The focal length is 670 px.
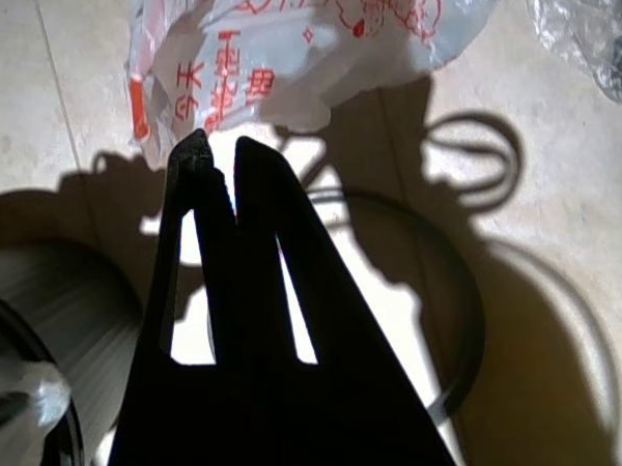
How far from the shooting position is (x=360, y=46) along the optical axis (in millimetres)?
540

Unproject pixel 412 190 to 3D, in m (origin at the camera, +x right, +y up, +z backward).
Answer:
(0.089, 0.042, -0.649)

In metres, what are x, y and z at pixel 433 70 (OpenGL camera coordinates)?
(0.105, 0.145, -0.617)

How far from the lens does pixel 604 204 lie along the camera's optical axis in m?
0.65

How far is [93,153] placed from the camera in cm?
65.1

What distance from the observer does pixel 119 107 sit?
65.4 centimetres

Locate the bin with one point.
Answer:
(53, 307)

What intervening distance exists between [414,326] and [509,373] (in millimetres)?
93

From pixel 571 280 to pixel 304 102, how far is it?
0.30 metres

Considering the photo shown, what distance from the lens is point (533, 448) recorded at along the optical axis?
676mm

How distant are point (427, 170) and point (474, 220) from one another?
0.06 m

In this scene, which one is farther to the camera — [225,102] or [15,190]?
[15,190]

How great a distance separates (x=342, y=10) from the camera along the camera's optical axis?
0.52m

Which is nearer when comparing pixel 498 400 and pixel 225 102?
pixel 225 102

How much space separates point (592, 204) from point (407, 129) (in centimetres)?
17.1

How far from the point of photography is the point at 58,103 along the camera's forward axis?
0.65m

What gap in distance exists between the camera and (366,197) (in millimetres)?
650
